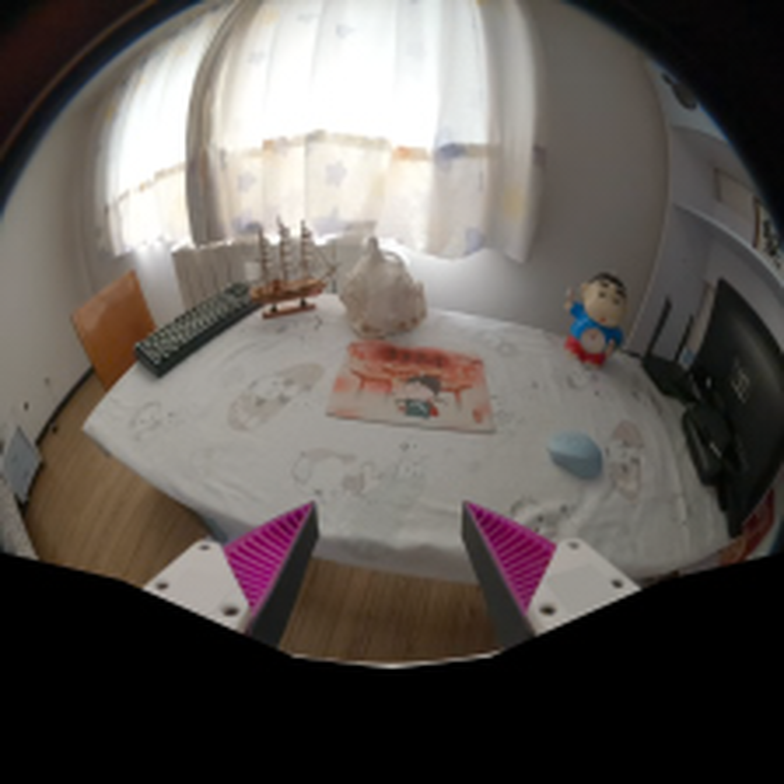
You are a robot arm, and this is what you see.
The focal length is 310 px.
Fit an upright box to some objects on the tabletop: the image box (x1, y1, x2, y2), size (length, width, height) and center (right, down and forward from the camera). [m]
light blue computer mouse: [550, 430, 602, 480], [0.104, 0.057, 0.032], [0.286, 0.098, 0.402] m

